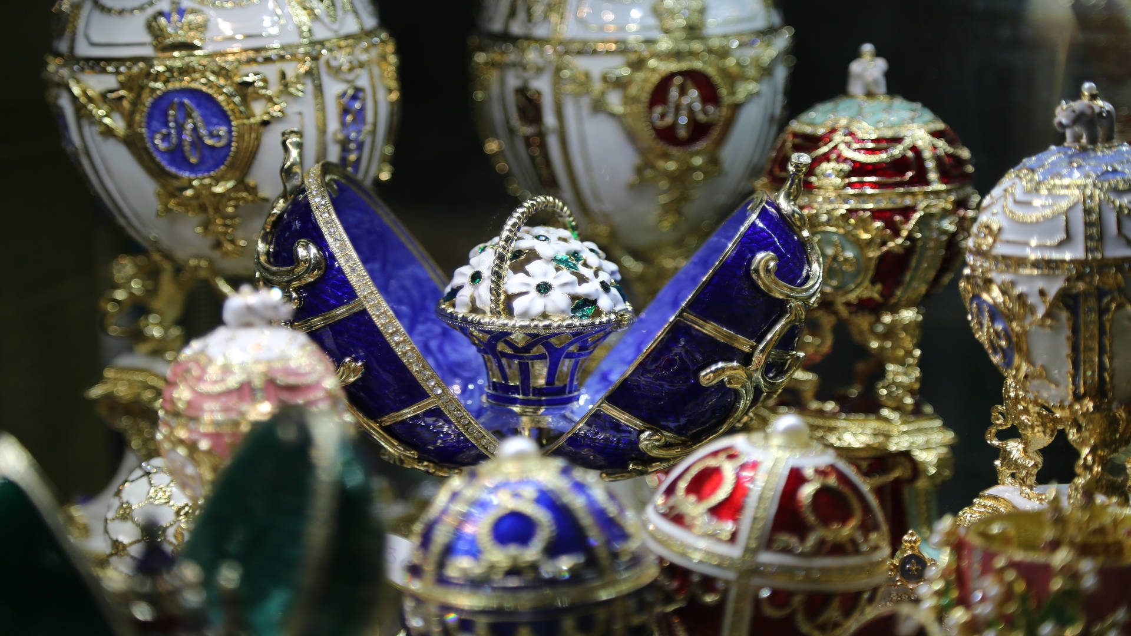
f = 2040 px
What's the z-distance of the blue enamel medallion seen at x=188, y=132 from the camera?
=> Close to 443mm.
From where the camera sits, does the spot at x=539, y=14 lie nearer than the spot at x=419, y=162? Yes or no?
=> Yes
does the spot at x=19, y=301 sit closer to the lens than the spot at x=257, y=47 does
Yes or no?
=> No
